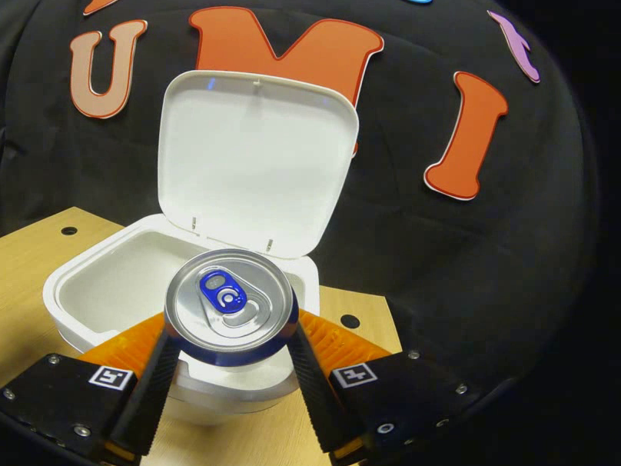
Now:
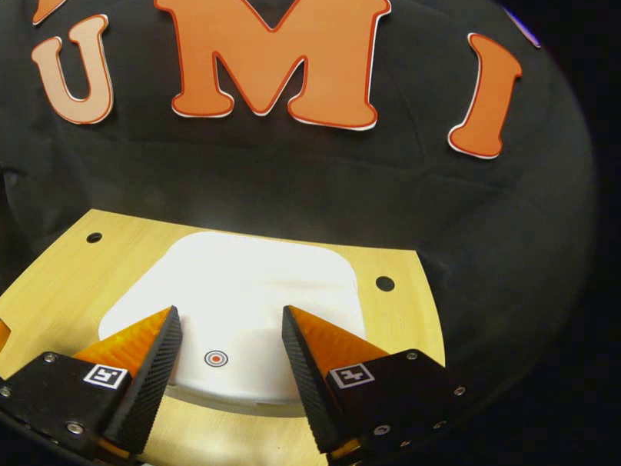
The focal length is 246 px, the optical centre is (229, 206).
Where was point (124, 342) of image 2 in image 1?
on the gripper
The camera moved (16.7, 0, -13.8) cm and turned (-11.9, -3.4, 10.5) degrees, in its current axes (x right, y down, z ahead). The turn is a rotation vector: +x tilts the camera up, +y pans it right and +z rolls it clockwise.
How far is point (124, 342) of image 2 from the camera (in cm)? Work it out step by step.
In image 1: it moves with the camera, so can't triangulate
Depth by eye ~ 9.6 cm
